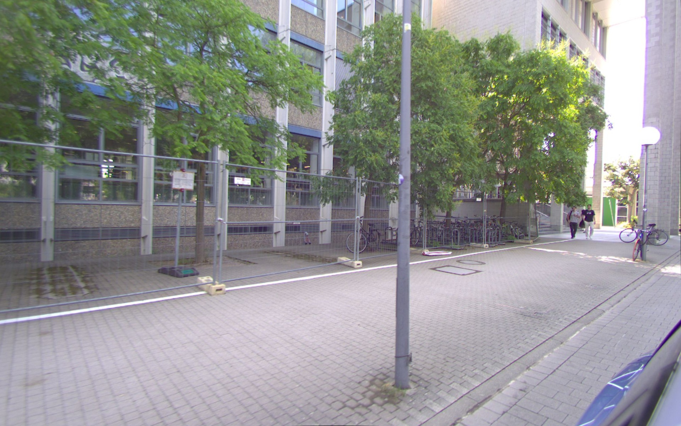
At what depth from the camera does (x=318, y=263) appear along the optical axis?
27.2ft

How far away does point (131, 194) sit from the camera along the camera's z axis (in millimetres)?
12332

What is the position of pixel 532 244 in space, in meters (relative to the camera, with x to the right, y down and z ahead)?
(7.95, 1.36, 14.24)

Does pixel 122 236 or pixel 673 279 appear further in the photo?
pixel 122 236

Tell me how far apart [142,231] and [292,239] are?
252 inches

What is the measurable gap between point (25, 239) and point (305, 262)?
8723 millimetres

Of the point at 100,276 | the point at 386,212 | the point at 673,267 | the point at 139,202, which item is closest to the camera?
the point at 100,276

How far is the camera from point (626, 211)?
138 ft

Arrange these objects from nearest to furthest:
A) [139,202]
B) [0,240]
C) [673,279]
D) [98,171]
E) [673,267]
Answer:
[673,279] → [673,267] → [0,240] → [98,171] → [139,202]

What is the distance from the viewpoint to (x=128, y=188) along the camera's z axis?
1228cm

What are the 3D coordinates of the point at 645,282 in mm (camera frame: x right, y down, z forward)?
(6615, 1501, 7524)

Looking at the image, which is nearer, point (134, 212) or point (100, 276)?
point (100, 276)

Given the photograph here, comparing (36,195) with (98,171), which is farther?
(98,171)

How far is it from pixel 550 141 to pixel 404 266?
7.40 meters

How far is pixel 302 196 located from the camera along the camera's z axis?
17237mm

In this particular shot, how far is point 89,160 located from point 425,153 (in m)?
10.7

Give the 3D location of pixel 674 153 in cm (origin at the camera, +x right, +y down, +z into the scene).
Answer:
(1897, -300, 1972)

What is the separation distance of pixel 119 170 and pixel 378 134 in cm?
905

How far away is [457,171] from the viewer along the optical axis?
37.1 ft

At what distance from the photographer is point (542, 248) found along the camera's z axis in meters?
12.8

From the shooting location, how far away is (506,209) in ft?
61.7

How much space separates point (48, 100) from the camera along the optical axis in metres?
5.29

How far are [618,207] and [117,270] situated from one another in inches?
2058
